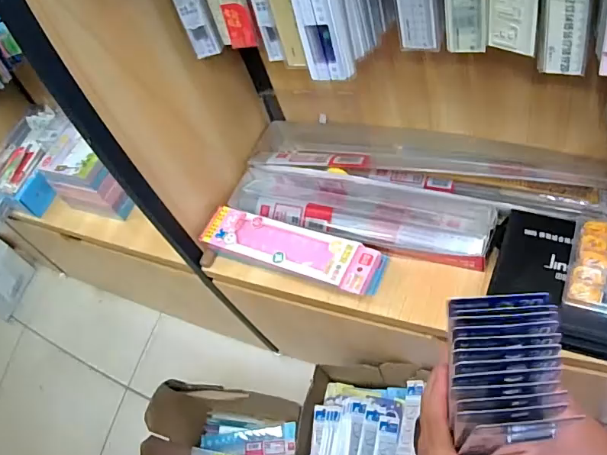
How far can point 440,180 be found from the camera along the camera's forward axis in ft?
2.303

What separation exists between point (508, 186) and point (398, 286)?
0.225 metres

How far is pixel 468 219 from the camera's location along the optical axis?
64.7cm

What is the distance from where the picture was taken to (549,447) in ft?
0.965

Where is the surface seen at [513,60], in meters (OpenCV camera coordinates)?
(0.265, -0.227, 0.548)

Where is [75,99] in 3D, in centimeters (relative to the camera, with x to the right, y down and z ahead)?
(-28.6, -15.8, 51.9)

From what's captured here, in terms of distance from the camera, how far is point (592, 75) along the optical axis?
1.701 feet

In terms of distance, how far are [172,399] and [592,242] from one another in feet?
2.714

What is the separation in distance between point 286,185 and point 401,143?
0.681 feet

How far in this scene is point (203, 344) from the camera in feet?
3.850

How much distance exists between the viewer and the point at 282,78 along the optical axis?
0.772 meters

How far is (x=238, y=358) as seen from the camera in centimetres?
114.9

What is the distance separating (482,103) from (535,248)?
0.230m

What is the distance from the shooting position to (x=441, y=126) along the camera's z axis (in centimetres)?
72.6

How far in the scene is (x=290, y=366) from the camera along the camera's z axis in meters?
1.114

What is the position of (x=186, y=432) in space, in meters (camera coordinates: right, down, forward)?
(-0.278, 0.444, 0.962)
